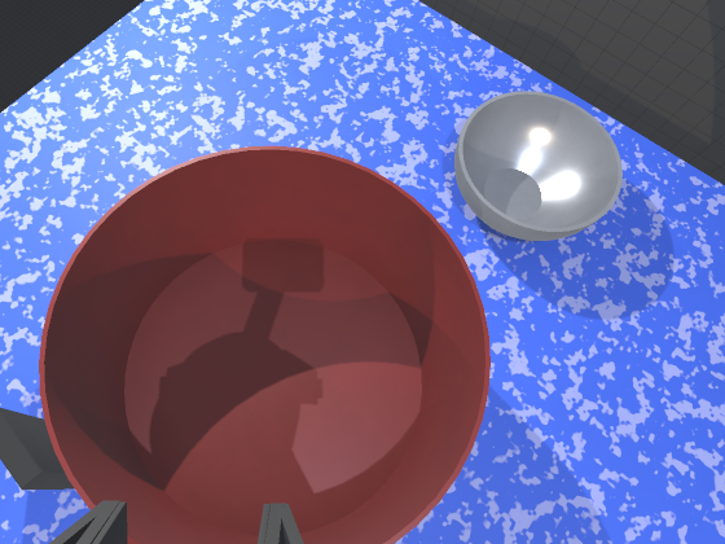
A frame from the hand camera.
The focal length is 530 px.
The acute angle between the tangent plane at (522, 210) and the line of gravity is 90 deg.
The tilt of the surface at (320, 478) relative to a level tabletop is 0 deg.
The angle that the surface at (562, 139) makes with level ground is 59 deg.
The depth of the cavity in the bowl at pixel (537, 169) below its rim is 2.2 in.
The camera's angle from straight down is 23 deg.
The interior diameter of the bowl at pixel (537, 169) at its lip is 5.0 in.
